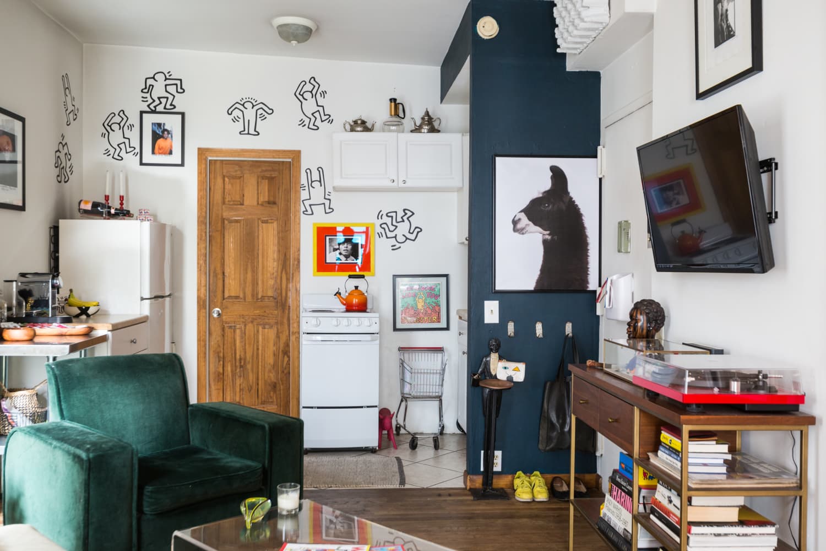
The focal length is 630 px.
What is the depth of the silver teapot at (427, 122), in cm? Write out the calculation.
Endpoints: (411, 119), (440, 119)
Physical size: about 22.9 cm
Apparent size = 440 - 411 = 29 px
Distance from the camera = focal length * physical size / apparent size = 630 * 22.9 / 29 = 497.5 cm
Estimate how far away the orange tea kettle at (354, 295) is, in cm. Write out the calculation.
Endpoints: (351, 274), (351, 311)
Physical size: about 28.6 cm
Apparent size = 311 - 274 = 37 px
Distance from the camera = focal length * physical size / apparent size = 630 * 28.6 / 37 = 487.0 cm
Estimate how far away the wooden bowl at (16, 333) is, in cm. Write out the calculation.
Endpoints: (1, 334), (35, 334)
Physical size: about 17.2 cm
Apparent size = 35 - 1 = 34 px
Distance from the camera = focal length * physical size / apparent size = 630 * 17.2 / 34 = 318.7 cm
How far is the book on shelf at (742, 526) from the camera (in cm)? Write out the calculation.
Endpoints: (688, 526), (776, 524)
Physical size: about 27.3 cm
Apparent size = sqrt((776 - 688)^2 + (526 - 524)^2) = 88 px
Distance from the camera = focal length * physical size / apparent size = 630 * 27.3 / 88 = 195.4 cm
